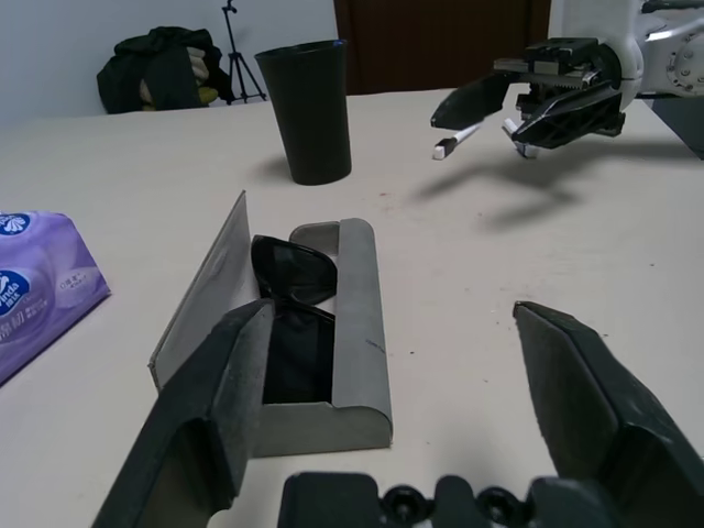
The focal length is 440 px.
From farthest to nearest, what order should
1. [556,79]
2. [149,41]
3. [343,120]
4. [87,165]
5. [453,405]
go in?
[149,41], [87,165], [343,120], [556,79], [453,405]

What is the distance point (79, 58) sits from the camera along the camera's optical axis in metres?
1.579

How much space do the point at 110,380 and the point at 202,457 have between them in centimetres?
17.6

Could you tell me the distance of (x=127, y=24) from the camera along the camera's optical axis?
1.769m

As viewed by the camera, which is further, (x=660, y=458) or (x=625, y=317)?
(x=625, y=317)

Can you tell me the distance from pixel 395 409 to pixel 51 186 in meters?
0.542

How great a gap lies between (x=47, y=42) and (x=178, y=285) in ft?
5.568

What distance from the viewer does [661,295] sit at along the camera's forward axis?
217mm

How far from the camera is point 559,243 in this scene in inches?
10.65

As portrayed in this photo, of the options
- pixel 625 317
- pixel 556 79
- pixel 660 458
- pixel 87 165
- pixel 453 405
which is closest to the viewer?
pixel 660 458

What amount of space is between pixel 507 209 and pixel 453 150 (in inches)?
5.70

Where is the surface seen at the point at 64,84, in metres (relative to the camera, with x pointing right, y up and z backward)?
(-1.038, 0.660, -1.522)

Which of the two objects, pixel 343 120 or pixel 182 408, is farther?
pixel 343 120

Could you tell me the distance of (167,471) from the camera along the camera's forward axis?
0.220ft

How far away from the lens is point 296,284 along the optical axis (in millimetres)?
251

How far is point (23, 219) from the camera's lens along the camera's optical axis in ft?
0.804

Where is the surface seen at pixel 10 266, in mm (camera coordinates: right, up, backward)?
(-185, 1, -229)

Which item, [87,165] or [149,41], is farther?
[149,41]

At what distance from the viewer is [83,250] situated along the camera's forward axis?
0.875ft

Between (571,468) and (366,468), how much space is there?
91 mm

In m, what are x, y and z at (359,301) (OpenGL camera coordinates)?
(0.003, -0.016, -0.207)

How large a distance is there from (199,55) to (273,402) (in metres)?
1.908

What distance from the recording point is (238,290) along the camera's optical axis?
0.806ft
